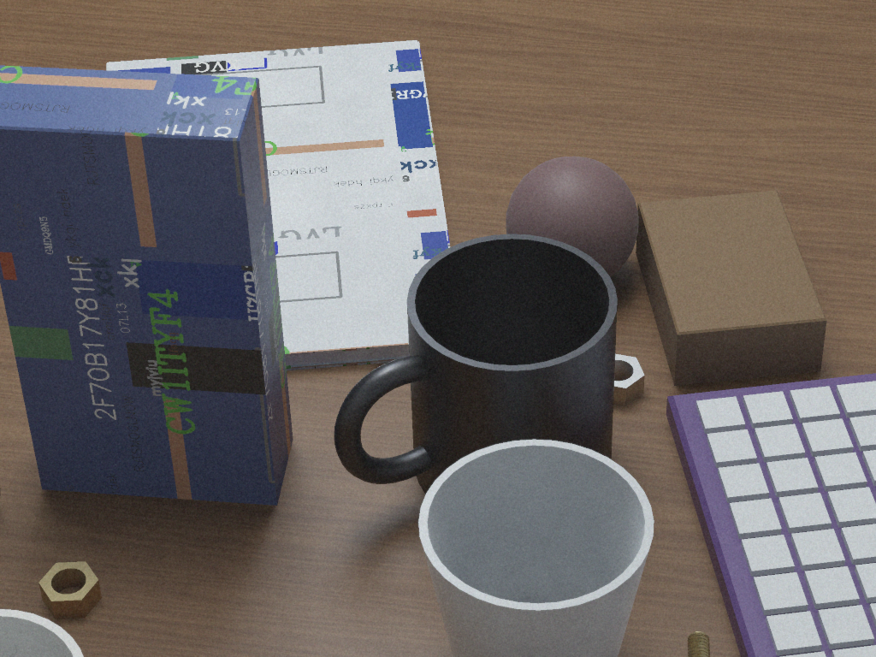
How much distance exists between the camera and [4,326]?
947 millimetres

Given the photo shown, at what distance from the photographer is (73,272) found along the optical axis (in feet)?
2.604

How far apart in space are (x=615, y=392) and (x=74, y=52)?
0.365 m

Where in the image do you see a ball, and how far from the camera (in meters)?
(577, 209), 0.917 meters

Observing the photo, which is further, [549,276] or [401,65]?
[401,65]

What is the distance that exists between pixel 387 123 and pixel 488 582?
0.302 meters

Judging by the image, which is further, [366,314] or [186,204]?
[366,314]

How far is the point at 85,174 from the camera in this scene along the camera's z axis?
0.763 m

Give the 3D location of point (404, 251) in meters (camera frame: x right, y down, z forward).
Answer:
(-0.015, -0.033, 0.963)

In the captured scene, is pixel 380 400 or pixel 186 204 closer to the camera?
pixel 186 204

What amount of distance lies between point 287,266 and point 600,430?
0.186 m

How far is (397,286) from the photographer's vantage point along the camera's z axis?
946 mm

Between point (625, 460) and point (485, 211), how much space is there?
169mm

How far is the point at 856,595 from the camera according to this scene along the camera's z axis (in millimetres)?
798

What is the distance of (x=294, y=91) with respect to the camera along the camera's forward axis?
105.6 centimetres

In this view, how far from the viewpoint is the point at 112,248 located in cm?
78.4

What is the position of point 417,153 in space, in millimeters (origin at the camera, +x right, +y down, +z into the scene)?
(-9, -80, 1017)

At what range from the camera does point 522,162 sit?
1.025 metres
